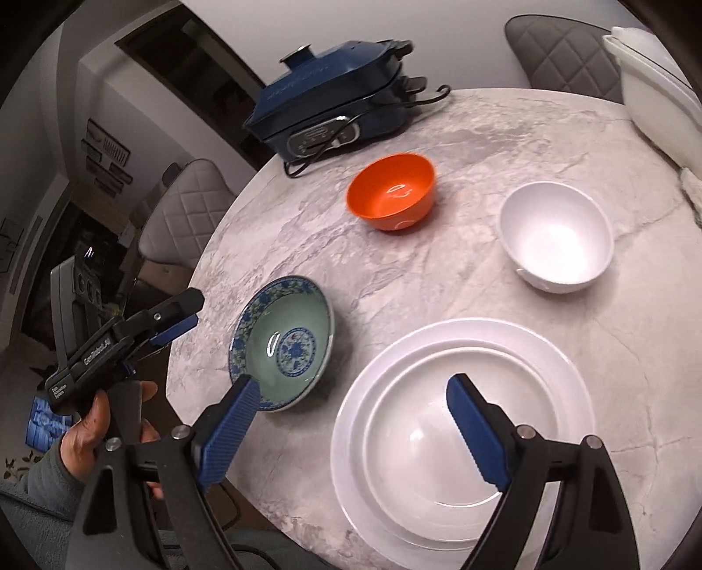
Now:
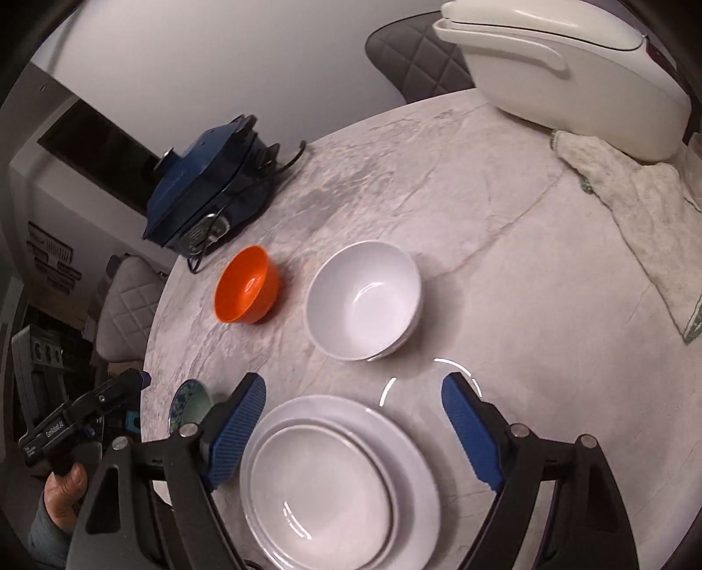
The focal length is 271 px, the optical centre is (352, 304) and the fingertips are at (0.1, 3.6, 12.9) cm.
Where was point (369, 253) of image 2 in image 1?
[561, 195]
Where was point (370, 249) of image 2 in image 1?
[563, 193]
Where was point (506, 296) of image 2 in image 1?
[648, 279]
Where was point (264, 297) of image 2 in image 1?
[421, 206]
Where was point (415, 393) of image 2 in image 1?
[577, 341]
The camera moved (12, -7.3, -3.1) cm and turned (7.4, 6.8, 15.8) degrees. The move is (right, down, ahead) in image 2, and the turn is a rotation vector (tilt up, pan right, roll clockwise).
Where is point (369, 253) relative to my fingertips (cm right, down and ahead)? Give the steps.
Match in image 1: (561, 195)
Lens distortion: too large to triangulate
Depth ≈ 24.6 cm
Right of the camera ≈ 1.5 cm
Down from the camera ≈ -4.8 cm
Offset = (right, down, depth) - fingertips = (1.5, -4.8, 24.6) - (0.1, 3.6, 12.9) = (1.4, -8.4, 11.7) cm
Would closing now pinch that exact spot? no
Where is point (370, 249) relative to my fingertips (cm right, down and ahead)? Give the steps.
Match in image 1: (563, 193)
Lens distortion: too large to triangulate
Depth ≈ 24.2 cm
Right of the camera = (x - centre x) · depth / focal length = (370 - 352) · 24.2 / 271 = 1.6 cm
Down from the camera = (y - centre y) · depth / focal length = (249 - 304) · 24.2 / 271 = -4.9 cm
Offset = (right, down, depth) - fingertips = (1.6, -4.9, 24.2) - (0.1, 3.6, 12.9) = (1.5, -8.5, 11.3) cm
Would closing now pinch that exact spot? no
